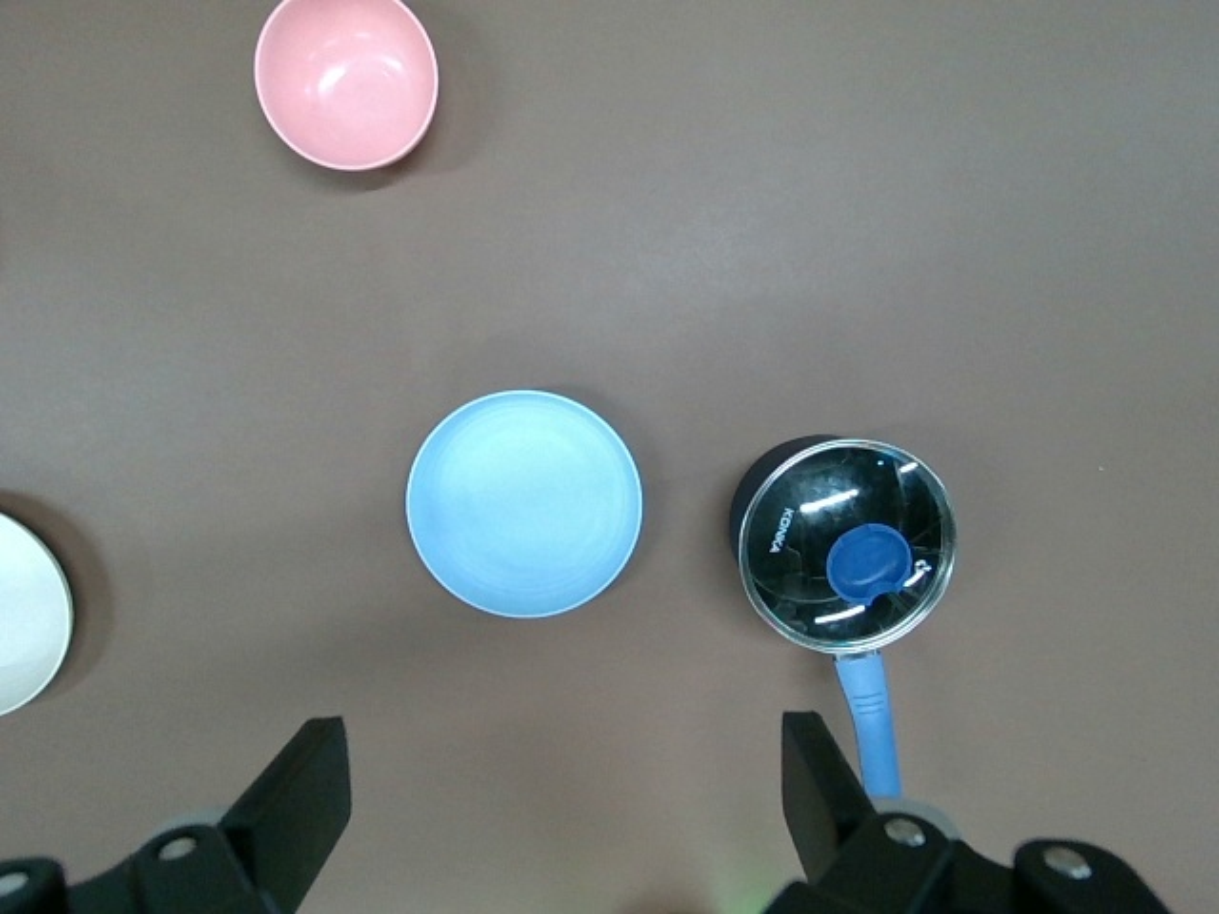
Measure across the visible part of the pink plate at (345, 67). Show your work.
Real span ≈ 13.6 cm
Edges: (256, 85), (437, 85)
Span in the image = 437 − 256 = 181 px
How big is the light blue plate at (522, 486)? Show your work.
Real span ≈ 20.0 cm
Edges: (406, 504), (640, 504)
Span in the image = 640 − 406 = 234 px
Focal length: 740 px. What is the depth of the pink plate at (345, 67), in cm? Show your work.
Depth = focal length × real span / span in the image = 740 × 13.6 / 181 = 55.6 cm
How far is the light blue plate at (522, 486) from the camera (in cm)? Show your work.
Depth = focal length × real span / span in the image = 740 × 20.0 / 234 = 63.2 cm
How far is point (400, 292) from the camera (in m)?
0.63
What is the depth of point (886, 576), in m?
0.57
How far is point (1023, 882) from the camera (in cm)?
9.5
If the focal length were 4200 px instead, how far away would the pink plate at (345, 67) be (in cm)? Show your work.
Depth = focal length × real span / span in the image = 4200 × 13.6 / 181 = 315.6 cm
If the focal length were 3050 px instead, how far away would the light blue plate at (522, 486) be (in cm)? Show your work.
Depth = focal length × real span / span in the image = 3050 × 20.0 / 234 = 260.7 cm
